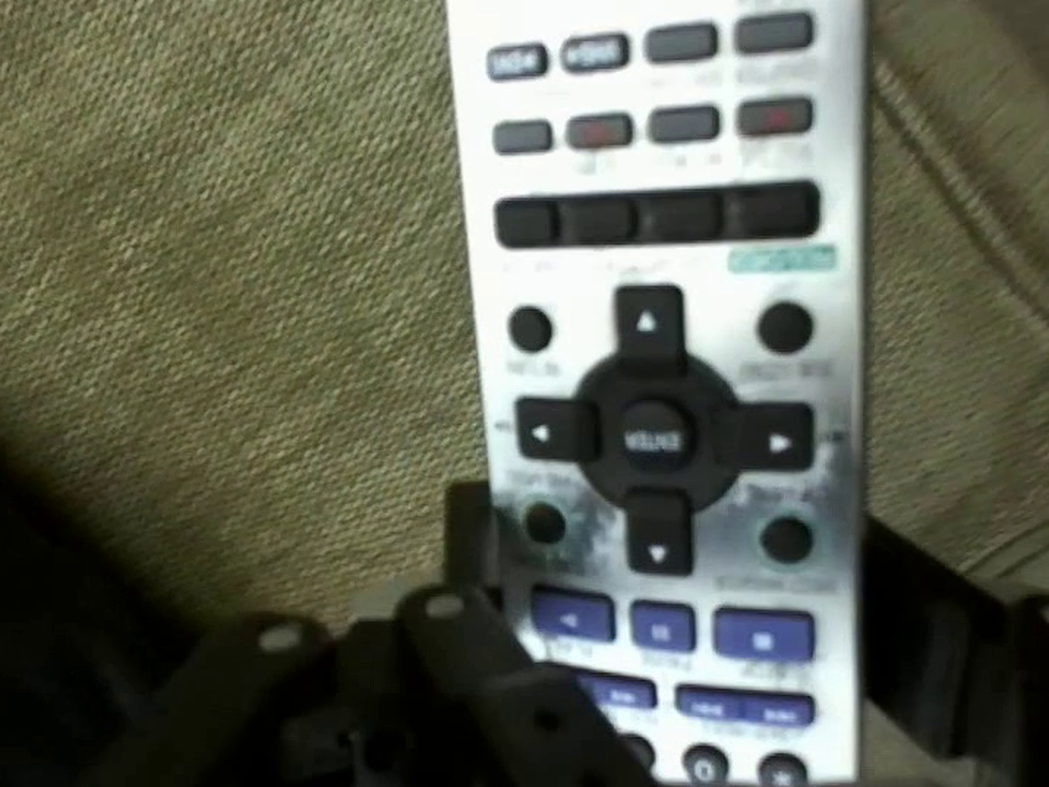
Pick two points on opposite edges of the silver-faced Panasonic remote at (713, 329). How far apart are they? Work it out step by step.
Actual span: about 5.0 cm
Endpoints: (478, 329), (865, 329)
Span in the image = 865 - 478 = 387 px
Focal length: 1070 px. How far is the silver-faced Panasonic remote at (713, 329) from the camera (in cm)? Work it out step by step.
Depth = focal length * actual span / span in the image = 1070 * 5.0 / 387 = 13.8 cm
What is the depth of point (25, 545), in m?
0.323
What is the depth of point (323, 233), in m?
0.318
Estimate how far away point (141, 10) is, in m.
0.312
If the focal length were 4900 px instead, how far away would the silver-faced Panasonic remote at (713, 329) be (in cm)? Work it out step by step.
Depth = focal length * actual span / span in the image = 4900 * 5.0 / 387 = 63.3 cm
